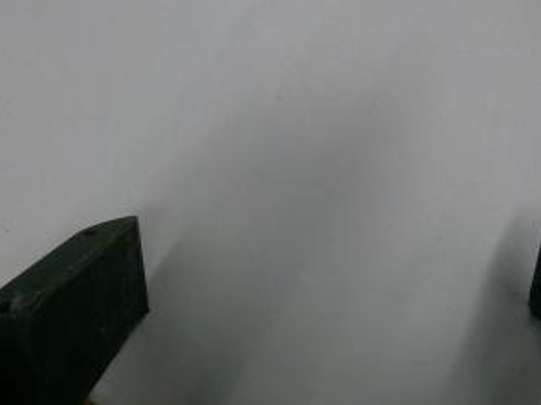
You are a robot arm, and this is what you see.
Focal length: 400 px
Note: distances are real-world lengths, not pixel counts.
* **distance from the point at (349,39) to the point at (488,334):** 92 millimeters.
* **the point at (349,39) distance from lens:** 121 millimeters.
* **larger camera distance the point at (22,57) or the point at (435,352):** The point at (22,57).
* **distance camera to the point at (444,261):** 98 millimeters.
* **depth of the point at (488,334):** 91 millimeters.
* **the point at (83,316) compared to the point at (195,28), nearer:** The point at (83,316).
